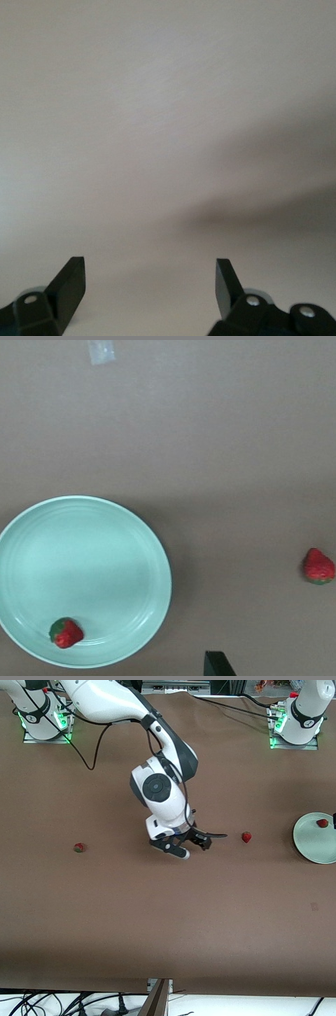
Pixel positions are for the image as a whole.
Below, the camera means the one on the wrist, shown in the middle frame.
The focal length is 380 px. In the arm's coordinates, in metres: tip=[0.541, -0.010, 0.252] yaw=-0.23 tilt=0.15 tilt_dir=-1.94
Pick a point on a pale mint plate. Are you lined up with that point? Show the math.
Pale mint plate: pixel (79, 570)
Spot straight below the gripper: (112, 520)
Error right in the picture ~ -0.038 m
Error up in the picture ~ -0.057 m
Picture right, in the arm's axes = (cos(yaw), sin(yaw)) = (cos(-0.23), sin(-0.23)) = (0.974, -0.228)
Picture up, in the arm's axes = (-sin(yaw), cos(yaw)) = (0.228, 0.974)
Move = error right * picture right + error up * picture up = -0.038 * (0.974, -0.228) + (-0.057) * (0.228, 0.974) = (-0.050, -0.047) m
Target = tip + move = (0.541, -0.010) + (-0.050, -0.047) = (0.491, -0.057) m
Length of the move = sqrt((-0.050)**2 + (-0.047)**2) = 0.069 m
Lined up (within 0.02 m)? 0.069 >= 0.02, so no
